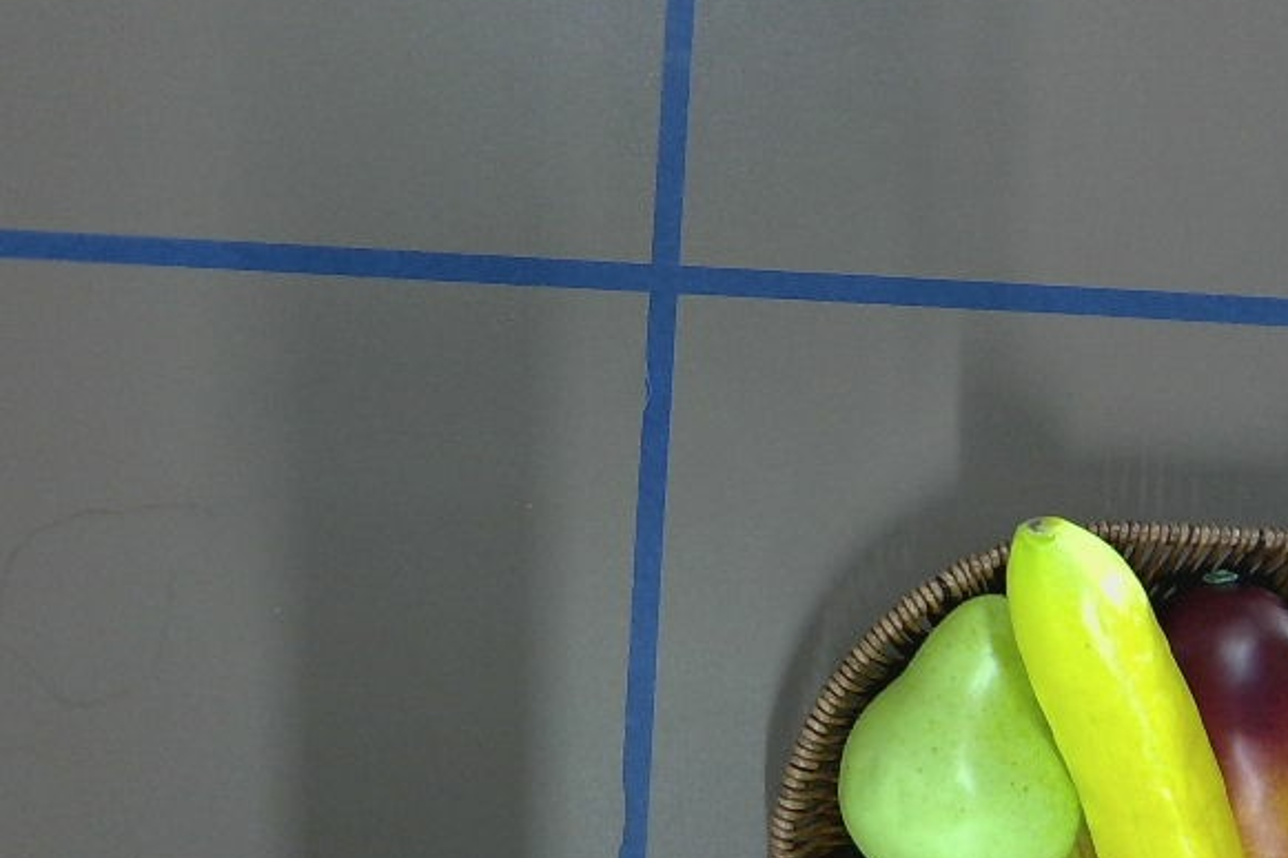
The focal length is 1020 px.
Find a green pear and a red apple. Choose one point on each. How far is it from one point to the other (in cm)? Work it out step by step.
Green pear: pixel (958, 765), depth ≈ 29.9 cm
Red apple: pixel (1264, 737), depth ≈ 30.7 cm
Gap across the image ≈ 9.4 cm
Depth gap = 30.7 − 29.9 = 0.8 cm
Total distance = √(gap across the image² + depth gap²) = √(9.4² + 0.8²) = 9.4 cm
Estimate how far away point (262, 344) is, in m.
0.364
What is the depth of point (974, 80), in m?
0.365
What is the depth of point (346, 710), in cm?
36.6
